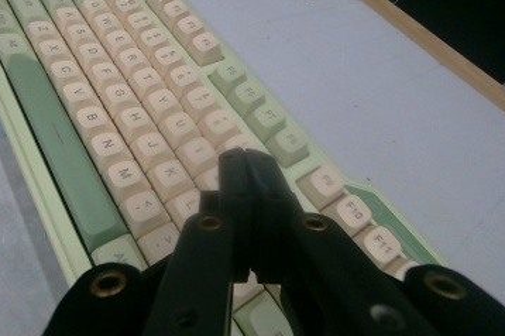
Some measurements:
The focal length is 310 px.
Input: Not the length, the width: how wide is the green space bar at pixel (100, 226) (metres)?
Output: 0.017
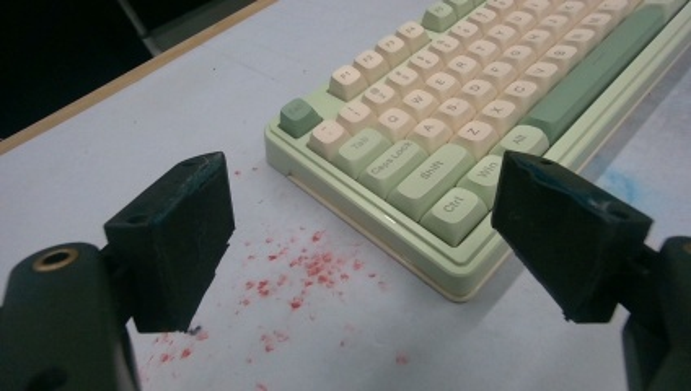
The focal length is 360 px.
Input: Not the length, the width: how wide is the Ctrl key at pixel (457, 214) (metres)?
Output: 0.023
